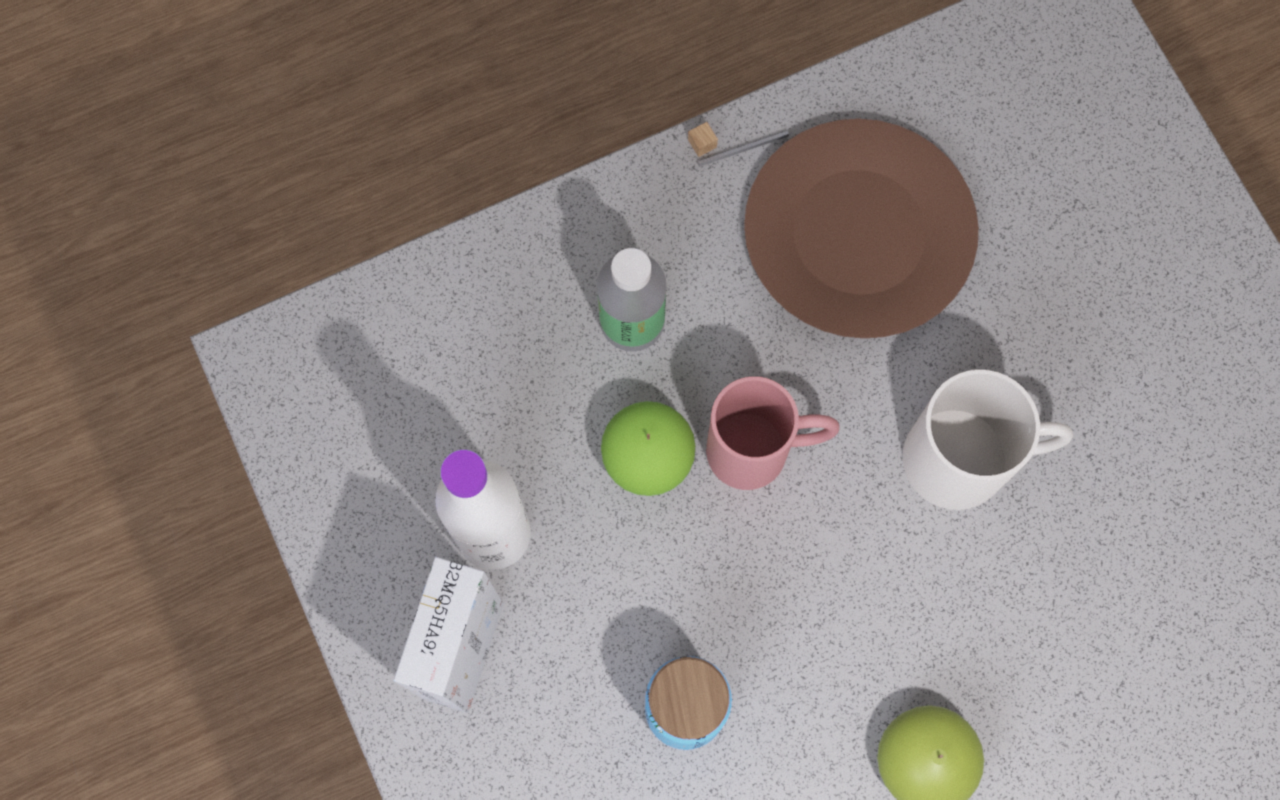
Prompt: Quick one: depth of the mug at column 975, row 439?
Response: about 1.33m

Prompt: What depth would a depth sensor at the camera report for the jar at column 687, row 702?
Response: about 1.17m

Prompt: What distance is there between the bottle at column 482, row 510 and the mug at column 975, row 439?
Response: about 0.43m

Prompt: What's the camera's distance to the spot at pixel column 889, row 730?
Response: about 1.23m

Prompt: How far away from the viewer does the spot at pixel column 830, row 627 sit?
Response: about 1.30m

Prompt: Give me the range from the camera to the bottle at column 482, row 510.
Response: about 1.14m

